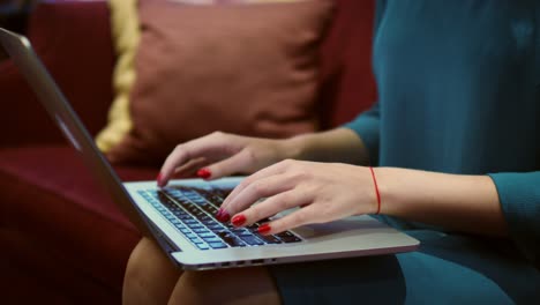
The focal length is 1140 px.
Q1. Camera distance of the laptop keyboard? Use a full sentence.
A1. From where the picture was taken, the laptop keyboard is about 1.169 metres away.

